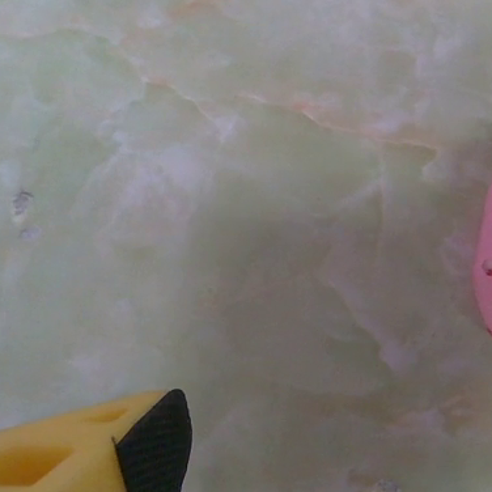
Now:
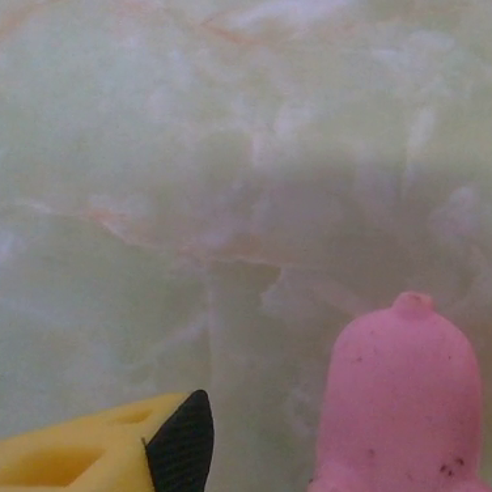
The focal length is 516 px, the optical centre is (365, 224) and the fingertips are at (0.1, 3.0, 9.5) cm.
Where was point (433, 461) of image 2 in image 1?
out of view
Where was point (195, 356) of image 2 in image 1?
[370, 209]
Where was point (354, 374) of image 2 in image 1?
out of view
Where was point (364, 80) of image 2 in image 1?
out of view
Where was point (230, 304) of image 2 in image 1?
[398, 173]
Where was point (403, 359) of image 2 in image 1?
out of view
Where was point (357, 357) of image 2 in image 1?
out of view
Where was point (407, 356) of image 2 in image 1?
out of view
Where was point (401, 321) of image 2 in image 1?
out of view
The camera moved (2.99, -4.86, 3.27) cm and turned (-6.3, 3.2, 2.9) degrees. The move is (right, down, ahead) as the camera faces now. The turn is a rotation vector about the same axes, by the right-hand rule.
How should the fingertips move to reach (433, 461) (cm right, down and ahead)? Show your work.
In image 1: out of view, so can't triangulate
Depth by eye ≈ 8.7 cm
Right of the camera = (x - centre x) × depth / focal length = (433 - 365) × 8.7 / 516 = 1.1 cm
Down from the camera = (y - centre y) × depth / focal length = (461 - 224) × 8.7 / 516 = 4.0 cm
Offset = (right, down, depth) - fingertips = (1.1, 4.0, 8.7) - (0.1, 3.0, 9.5) = (1.0, 1.0, -0.8) cm
Is that point where the fingertips would close? yes
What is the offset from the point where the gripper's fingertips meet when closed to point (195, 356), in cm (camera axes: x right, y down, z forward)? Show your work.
In image 1: (370, 209)
Lens distortion: small
With the camera's turn undone = (370, 209) rotated by (6.3, -3.2, -2.9) degrees = (339, 152)
Disparity in y = 152 - 356 = -204 px
Pixels from centre = 152 - 224 = -72 px
Depth = (focal length × move down - pixels from centre × move ahead) / disparity = (516 × (-4.86) - (-72) × 3.27) / (-204) = (-2507.76 - (-235.44)) / (-204) = -2272.32 / (-204) = 11.1 cm
Right of the camera = (x - centre x) × depth / focal length = (195 - 365) × 11.1 / 516 = -3.7 cm
Down from the camera = (y - centre y) × depth / focal length = (356 - 224) × 11.1 / 516 = 2.8 cm
Offset = (right, down, depth) - fingertips = (-3.7, 2.8, 11.1) - (0.1, 3.0, 9.5) = (-3.8, -0.2, 1.6) cm
Is that point where the fingertips would close? maybe
